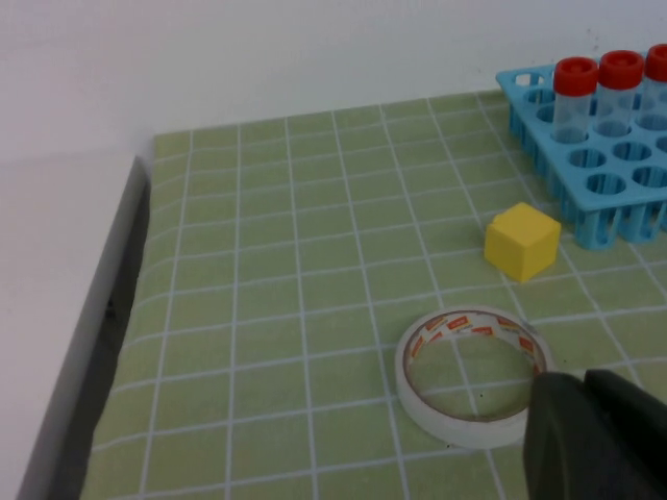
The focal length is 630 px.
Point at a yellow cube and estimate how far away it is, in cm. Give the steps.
Pixel: (522, 234)
Edges: (503, 271), (540, 213)
Span in the image = √((540 − 503)² + (271 − 213)²) = 69 px
Physical span ≈ 5.0 cm
Depth = focal length × physical span ÷ span in the image = 630 × 5.0 ÷ 69 = 45.7 cm
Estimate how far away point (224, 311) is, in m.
0.478
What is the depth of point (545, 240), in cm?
45.3
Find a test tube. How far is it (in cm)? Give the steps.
Pixel: (575, 75)
Edges: (574, 142), (576, 58)
Span in the image = √((576 − 574)² + (142 − 58)²) = 84 px
Physical span ≈ 6.5 cm
Depth = focal length × physical span ÷ span in the image = 630 × 6.5 ÷ 84 = 48.8 cm
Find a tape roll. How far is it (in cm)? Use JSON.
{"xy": [483, 432], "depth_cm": 36.0}
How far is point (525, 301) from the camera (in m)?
0.453
